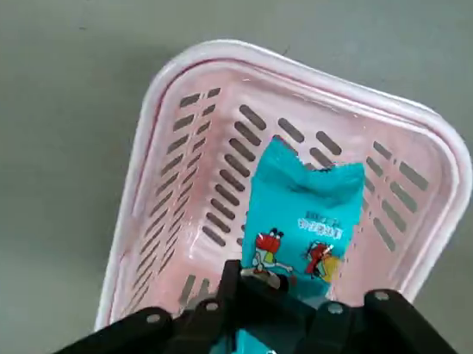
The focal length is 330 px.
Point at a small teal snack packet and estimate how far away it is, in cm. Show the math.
Pixel: (305, 216)
Edge pixels: (249, 207), (351, 238)
Size in pixels = √((351 - 249)² + (238 - 207)²) = 107 px
Real size ≈ 4.4 cm
Distance from the camera = focal length × real size / size in pixels = 330 × 4.4 / 107 = 13.6 cm
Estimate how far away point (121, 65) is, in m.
0.332
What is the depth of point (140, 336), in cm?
9.4
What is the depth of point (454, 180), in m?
0.193
